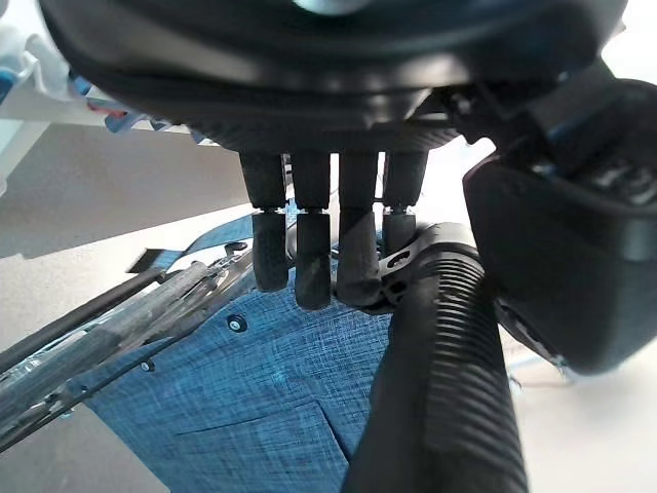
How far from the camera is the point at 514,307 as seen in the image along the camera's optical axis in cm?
6.8

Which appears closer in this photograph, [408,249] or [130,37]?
[130,37]

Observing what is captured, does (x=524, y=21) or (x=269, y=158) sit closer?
(x=524, y=21)

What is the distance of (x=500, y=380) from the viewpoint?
0.049 m

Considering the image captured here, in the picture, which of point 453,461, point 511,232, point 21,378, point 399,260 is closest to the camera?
point 453,461

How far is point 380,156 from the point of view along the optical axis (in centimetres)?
10.3

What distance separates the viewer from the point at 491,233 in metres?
0.064

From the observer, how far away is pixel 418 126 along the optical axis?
0.067 m

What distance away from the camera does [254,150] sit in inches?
3.13

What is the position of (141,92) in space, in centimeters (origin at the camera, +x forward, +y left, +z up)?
(5.4, 3.5, 2.9)

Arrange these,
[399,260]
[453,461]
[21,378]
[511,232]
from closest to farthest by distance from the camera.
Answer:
[453,461] < [511,232] < [399,260] < [21,378]

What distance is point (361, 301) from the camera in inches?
3.77

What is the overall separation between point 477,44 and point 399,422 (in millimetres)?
55

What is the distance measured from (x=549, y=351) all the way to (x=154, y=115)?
0.094 meters

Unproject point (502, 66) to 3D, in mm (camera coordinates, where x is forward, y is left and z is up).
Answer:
(48, -25, 30)

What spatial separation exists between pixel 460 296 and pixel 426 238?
3.4cm

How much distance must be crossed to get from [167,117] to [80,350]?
0.178 meters

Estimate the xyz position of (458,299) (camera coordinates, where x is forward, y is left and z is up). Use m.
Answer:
(0.061, -0.022, -0.008)

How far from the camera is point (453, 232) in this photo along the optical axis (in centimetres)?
8.6

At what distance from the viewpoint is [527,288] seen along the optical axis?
0.063 metres

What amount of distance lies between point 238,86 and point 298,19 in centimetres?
1.6

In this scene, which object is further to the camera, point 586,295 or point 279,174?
point 279,174

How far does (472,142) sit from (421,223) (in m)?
0.056
